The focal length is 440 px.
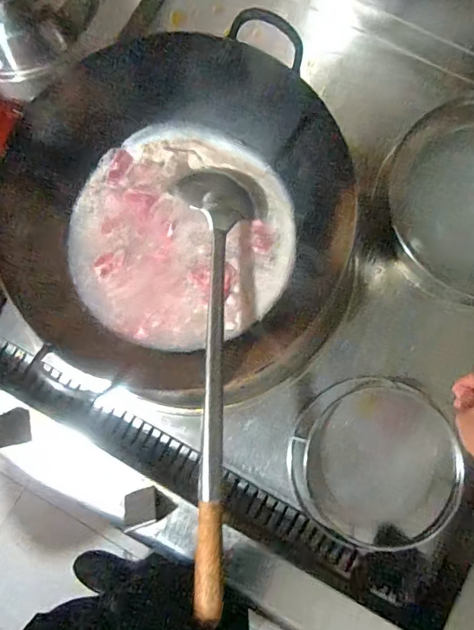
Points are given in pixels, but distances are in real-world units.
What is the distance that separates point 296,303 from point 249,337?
0.074 m

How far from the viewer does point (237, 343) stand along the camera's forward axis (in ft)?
1.857

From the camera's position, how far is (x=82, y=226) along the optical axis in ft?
1.931

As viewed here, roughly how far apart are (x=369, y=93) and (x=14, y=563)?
1.542 m

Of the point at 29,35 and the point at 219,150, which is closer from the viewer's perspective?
the point at 219,150

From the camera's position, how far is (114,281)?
0.576m

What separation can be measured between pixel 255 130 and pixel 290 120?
0.049 m

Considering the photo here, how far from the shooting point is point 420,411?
0.673 m

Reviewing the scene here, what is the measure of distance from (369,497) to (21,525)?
115.7 cm

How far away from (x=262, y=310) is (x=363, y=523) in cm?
35.9

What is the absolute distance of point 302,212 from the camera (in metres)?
0.581

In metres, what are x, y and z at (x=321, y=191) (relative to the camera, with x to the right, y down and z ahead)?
(0.107, -0.157, 0.562)

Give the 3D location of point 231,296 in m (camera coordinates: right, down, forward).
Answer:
(-0.007, -0.024, 0.573)

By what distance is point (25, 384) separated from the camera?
66.9 centimetres

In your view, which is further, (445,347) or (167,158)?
(445,347)

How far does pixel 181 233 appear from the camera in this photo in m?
0.580

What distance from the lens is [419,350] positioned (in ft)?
2.238

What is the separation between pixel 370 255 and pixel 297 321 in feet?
0.647

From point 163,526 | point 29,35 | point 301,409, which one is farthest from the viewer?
point 29,35

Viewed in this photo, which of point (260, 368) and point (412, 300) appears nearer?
point (260, 368)

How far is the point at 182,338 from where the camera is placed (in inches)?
22.31

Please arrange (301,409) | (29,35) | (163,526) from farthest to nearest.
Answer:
(29,35), (301,409), (163,526)

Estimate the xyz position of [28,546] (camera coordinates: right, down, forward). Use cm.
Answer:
(-63.3, 70.2, 134.0)
